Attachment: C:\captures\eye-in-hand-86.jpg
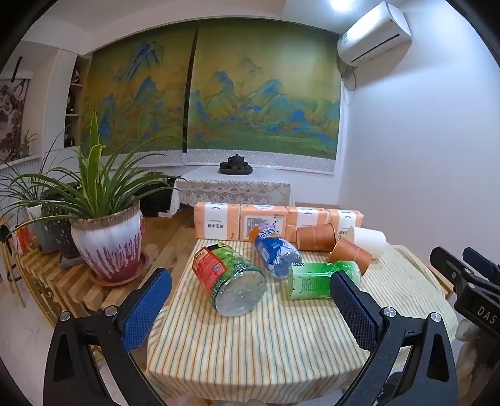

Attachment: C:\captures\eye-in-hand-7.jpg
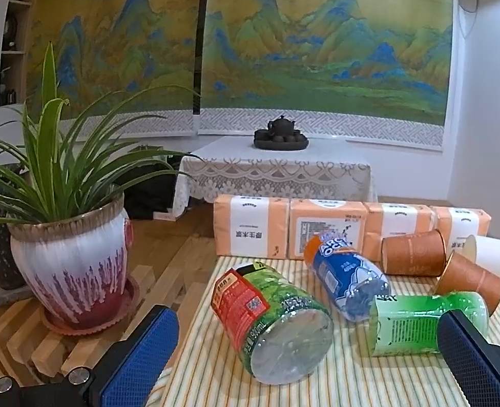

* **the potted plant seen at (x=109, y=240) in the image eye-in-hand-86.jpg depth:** 0.247 meters
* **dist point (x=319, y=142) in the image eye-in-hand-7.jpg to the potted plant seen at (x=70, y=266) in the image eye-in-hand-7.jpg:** 1.459 meters
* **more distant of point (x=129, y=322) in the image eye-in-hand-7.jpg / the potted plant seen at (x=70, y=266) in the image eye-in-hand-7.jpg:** point (x=129, y=322) in the image eye-in-hand-7.jpg
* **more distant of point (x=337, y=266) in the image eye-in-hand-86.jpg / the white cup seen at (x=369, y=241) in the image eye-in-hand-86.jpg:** the white cup seen at (x=369, y=241) in the image eye-in-hand-86.jpg
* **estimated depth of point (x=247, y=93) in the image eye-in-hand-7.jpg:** 1.711 meters
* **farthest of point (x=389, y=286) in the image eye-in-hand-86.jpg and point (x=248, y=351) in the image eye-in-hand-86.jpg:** point (x=389, y=286) in the image eye-in-hand-86.jpg
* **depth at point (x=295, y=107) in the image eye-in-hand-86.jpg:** 1.557 meters
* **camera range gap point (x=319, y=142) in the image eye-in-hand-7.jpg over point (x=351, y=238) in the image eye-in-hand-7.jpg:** 1.138 meters
